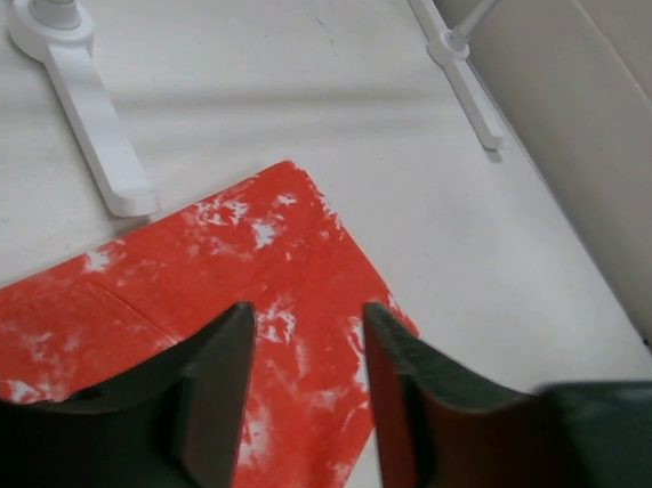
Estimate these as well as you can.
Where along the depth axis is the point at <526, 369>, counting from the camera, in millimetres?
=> approximately 461 millimetres
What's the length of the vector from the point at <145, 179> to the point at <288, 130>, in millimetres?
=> approximately 169 millimetres
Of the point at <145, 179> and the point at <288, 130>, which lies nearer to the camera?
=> the point at <145, 179>
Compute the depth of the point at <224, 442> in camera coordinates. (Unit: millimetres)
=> approximately 109 millimetres
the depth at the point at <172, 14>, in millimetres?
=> approximately 458 millimetres
